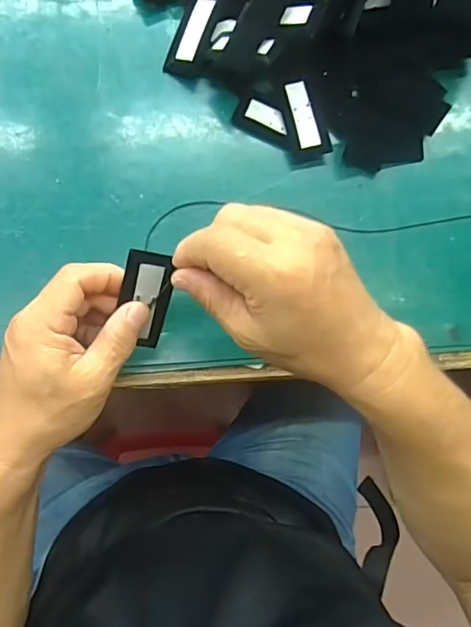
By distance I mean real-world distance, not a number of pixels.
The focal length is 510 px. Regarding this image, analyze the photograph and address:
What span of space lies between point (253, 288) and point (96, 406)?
0.408ft

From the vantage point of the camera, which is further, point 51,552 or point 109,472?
point 109,472

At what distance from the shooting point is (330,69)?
0.435 meters

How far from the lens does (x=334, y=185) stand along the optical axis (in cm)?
43.9

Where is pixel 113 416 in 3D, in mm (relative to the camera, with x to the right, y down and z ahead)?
(-263, 221, 1082)

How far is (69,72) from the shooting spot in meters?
0.422

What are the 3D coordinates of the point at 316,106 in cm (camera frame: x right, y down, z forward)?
(6.7, -17.3, 43.8)

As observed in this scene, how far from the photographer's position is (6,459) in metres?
0.294

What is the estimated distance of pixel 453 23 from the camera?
0.439 metres

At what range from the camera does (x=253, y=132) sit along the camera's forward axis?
43.6 cm

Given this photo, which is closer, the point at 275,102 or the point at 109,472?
the point at 275,102

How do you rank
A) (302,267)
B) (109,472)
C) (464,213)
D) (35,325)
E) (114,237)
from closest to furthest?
1. (302,267)
2. (35,325)
3. (114,237)
4. (464,213)
5. (109,472)

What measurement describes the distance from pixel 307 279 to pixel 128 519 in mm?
290

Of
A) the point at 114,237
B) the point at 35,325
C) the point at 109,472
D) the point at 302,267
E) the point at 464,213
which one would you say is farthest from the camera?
the point at 109,472

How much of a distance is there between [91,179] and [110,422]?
30.32 inches

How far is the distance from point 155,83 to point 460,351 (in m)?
0.336

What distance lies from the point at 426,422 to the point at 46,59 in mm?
400

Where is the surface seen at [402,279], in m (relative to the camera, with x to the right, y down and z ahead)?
(0.137, -0.028, 0.432)

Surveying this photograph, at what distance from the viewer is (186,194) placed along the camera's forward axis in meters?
0.421

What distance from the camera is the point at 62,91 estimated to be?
0.420m

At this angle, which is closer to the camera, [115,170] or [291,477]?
[115,170]

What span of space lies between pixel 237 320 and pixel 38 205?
0.691 feet

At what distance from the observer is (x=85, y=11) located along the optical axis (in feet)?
1.426
